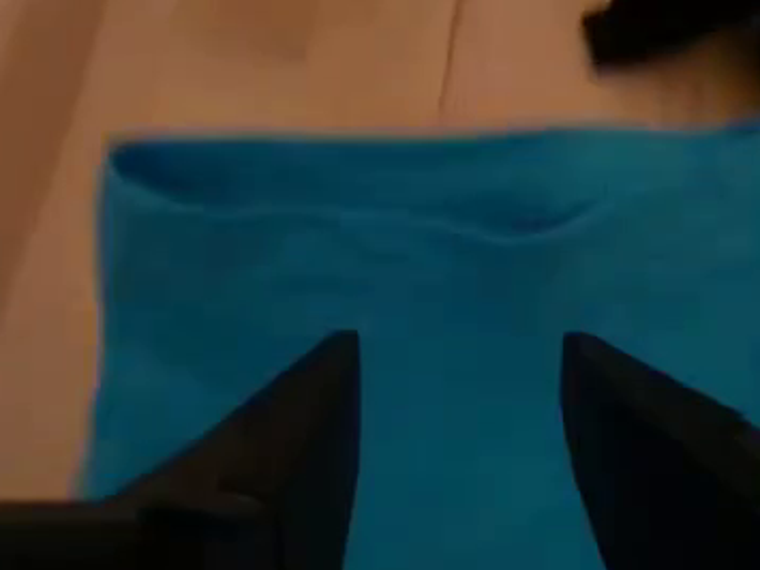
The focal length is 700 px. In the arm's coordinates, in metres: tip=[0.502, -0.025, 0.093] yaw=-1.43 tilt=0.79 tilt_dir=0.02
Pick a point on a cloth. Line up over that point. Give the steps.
Cloth: at (459, 391)
Going straight down, the gripper lands at: (412, 455)
Gap right in the picture ~ 0.013 m
Gap up in the picture ~ 0.018 m
Picture right, in the arm's axes = (cos(yaw), sin(yaw)) = (cos(-1.43), sin(-1.43)) = (0.140, -0.990)
Picture up, in the arm's axes = (-sin(yaw), cos(yaw)) = (0.990, 0.140)
Move = gap right * picture right + gap up * picture up = 0.013 * (0.140, -0.990) + 0.018 * (0.990, 0.140) = (0.020, -0.010) m
Goal = tip + move = (0.502, -0.025) + (0.020, -0.010) = (0.522, -0.035) m
Length of the move = sqrt(0.020**2 + (-0.010)**2) = 0.022 m
Lined up already (within 0.02 m)? 0.022 >= 0.02, so no
